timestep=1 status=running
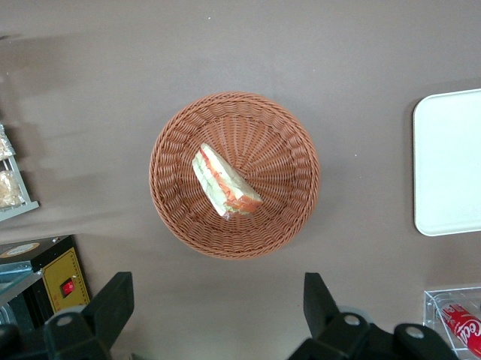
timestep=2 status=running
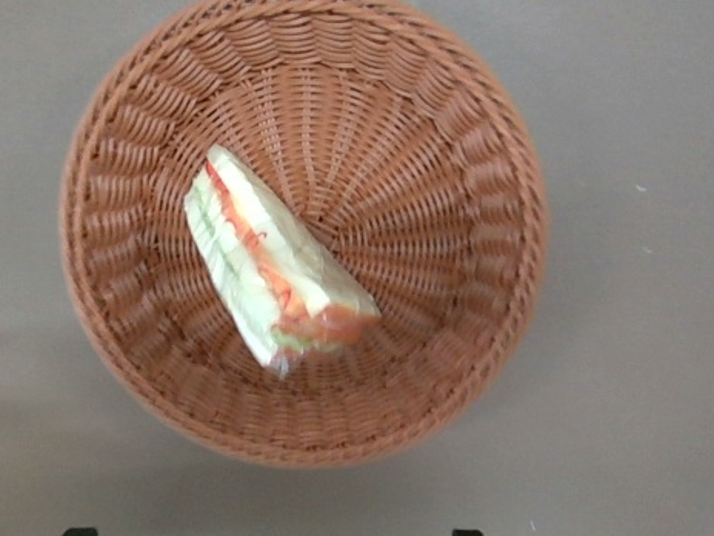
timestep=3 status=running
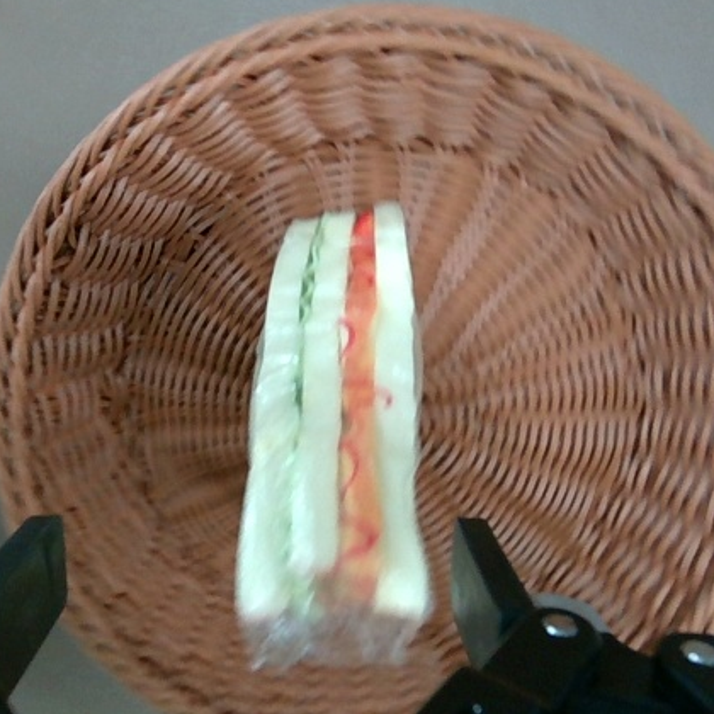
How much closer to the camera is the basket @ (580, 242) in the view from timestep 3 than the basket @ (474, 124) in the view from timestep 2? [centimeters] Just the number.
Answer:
8.3
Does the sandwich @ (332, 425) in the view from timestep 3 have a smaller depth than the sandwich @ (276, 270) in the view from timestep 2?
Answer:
yes
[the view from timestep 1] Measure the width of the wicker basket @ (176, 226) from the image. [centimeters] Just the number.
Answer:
29.2
